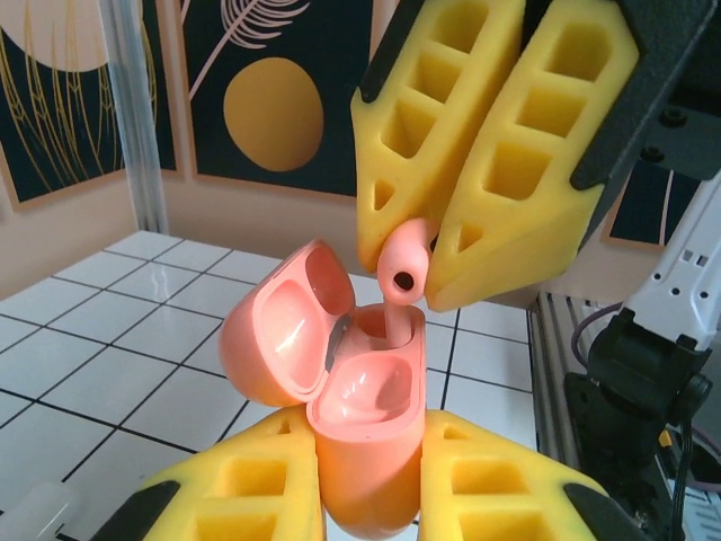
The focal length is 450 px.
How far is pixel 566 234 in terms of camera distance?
87 mm

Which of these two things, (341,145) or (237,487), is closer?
(237,487)

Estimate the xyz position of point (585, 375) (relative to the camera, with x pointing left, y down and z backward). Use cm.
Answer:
(-27.6, 12.5, -53.8)

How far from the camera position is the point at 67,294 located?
626 mm

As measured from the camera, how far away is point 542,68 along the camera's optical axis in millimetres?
86

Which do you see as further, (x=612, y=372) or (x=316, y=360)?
(x=612, y=372)

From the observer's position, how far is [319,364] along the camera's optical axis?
0.288ft

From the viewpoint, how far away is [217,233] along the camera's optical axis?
854 millimetres

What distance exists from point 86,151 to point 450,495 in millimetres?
822

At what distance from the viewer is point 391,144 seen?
101 millimetres

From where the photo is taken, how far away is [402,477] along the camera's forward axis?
0.250ft

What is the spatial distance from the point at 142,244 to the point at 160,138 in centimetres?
19.5

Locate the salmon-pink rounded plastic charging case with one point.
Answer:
(358, 396)

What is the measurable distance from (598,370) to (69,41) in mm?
811

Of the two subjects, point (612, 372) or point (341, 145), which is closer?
point (612, 372)

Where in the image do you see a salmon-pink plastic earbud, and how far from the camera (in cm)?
[403,268], 8.9 cm

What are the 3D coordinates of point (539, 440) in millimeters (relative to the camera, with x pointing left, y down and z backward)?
(-186, 171, -454)

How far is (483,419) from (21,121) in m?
0.71

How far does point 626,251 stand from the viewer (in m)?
0.67
